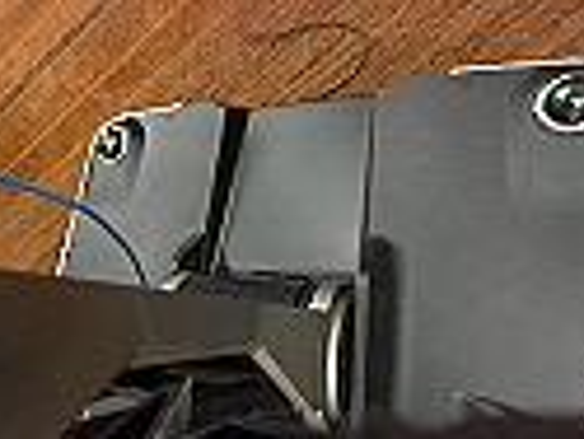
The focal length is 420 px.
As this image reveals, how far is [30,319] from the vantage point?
0.136 meters

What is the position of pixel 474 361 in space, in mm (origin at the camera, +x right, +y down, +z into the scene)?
(159, 125, 383)

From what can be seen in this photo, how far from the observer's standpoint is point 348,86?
0.780 meters

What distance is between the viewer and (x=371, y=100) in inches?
20.35

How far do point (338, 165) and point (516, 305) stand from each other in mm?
228

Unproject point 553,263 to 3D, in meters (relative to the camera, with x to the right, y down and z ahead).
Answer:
(0.228, 0.039, 0.388)

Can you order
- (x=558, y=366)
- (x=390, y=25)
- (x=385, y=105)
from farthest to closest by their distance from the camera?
(x=390, y=25) > (x=385, y=105) > (x=558, y=366)

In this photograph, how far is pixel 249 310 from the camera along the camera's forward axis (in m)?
0.259

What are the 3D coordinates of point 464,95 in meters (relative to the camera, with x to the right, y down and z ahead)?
(0.175, -0.127, 0.444)

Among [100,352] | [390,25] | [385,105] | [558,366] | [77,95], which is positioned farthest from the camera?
[77,95]

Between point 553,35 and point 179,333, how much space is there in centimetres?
72.8

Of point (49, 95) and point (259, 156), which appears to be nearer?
point (259, 156)

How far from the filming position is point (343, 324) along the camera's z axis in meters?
0.345

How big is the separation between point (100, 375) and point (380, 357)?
29.0 cm

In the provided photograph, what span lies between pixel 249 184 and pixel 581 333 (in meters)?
0.361

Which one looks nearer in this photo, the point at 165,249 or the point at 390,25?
the point at 165,249

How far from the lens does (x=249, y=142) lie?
54.8 cm

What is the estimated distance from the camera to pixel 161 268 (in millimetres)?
500

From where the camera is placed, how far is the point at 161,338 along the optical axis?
0.190 metres

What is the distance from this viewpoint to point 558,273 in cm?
38.6

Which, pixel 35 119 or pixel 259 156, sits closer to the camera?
pixel 259 156

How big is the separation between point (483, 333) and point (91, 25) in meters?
1.069

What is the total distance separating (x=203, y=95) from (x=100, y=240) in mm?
444
